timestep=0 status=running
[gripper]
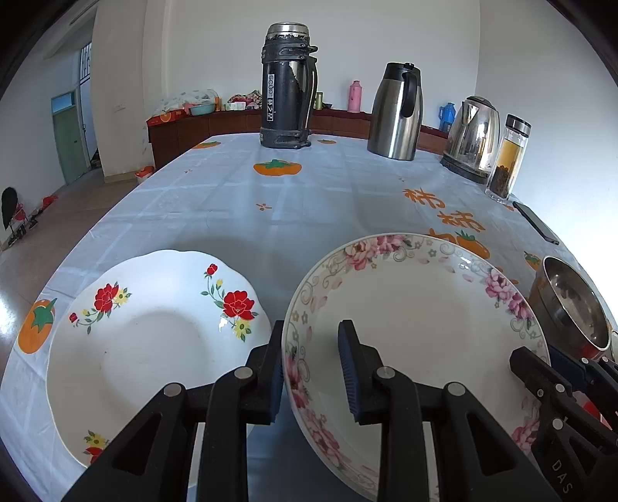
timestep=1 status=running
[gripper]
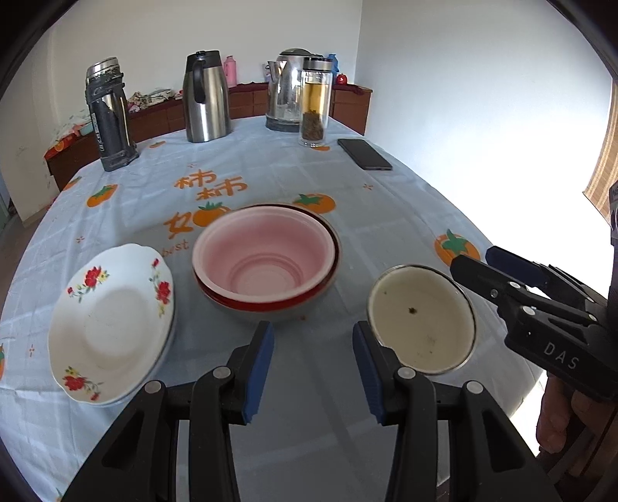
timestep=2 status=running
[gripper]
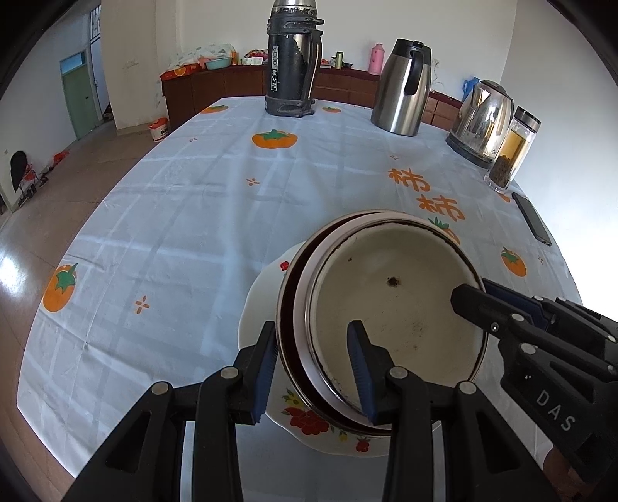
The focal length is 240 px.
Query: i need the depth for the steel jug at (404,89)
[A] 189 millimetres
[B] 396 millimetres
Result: [B] 396 millimetres
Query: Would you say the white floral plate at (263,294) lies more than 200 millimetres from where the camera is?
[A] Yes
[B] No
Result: [B] No
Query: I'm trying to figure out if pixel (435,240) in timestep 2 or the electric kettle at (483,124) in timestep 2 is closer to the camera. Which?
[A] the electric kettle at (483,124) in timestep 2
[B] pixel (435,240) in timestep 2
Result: [B] pixel (435,240) in timestep 2
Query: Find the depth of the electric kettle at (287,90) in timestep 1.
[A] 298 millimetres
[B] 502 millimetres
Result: [B] 502 millimetres
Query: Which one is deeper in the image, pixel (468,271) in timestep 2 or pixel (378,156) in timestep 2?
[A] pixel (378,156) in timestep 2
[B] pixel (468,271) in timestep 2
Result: [A] pixel (378,156) in timestep 2
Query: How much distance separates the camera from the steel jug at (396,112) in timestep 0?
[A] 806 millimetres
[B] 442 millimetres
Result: [B] 442 millimetres
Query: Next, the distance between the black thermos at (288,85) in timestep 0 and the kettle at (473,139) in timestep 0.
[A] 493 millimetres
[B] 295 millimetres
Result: [A] 493 millimetres
